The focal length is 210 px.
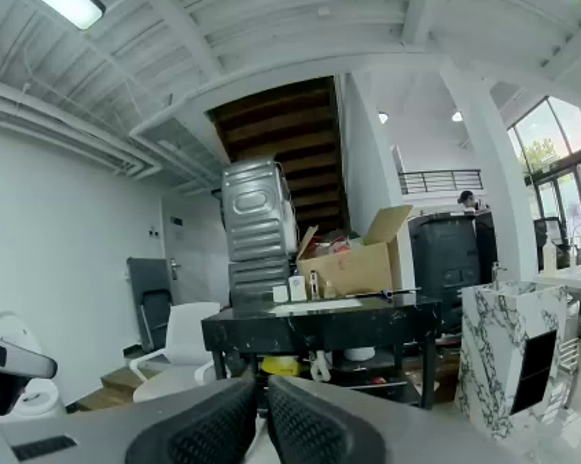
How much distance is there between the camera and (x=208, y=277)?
3.617m

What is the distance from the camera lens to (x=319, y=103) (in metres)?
2.192

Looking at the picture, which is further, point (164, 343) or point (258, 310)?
point (164, 343)

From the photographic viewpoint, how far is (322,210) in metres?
3.183

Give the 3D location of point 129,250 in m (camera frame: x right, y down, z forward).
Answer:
(-2.007, 0.161, 2.154)

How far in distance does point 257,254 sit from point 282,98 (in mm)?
1632

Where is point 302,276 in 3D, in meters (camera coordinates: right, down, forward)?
(0.077, 0.264, 1.221)

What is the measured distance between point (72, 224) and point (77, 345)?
1.254 m

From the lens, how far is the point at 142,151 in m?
2.119

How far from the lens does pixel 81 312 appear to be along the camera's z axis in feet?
4.441

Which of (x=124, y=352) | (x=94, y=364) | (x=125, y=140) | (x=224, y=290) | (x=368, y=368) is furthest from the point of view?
(x=224, y=290)

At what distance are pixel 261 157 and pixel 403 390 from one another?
1889 mm

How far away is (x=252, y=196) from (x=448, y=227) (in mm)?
1599

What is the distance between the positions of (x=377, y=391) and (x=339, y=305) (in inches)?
20.99

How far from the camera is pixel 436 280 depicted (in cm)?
144.7

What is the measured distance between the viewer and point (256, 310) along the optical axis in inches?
38.83

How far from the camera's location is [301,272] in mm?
1303

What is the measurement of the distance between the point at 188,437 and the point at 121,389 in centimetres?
231.0

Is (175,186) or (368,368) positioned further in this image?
(175,186)

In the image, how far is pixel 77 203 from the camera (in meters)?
1.586

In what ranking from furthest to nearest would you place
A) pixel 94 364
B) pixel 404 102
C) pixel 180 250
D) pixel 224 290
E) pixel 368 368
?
pixel 404 102 > pixel 224 290 > pixel 180 250 > pixel 94 364 > pixel 368 368

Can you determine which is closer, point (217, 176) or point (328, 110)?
point (328, 110)

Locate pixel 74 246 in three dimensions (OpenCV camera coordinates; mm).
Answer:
(-2176, 38, 1472)
